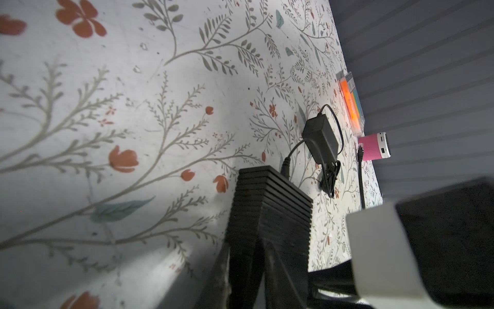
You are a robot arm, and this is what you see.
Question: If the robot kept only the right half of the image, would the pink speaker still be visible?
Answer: Yes

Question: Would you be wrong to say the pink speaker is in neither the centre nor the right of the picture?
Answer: Yes

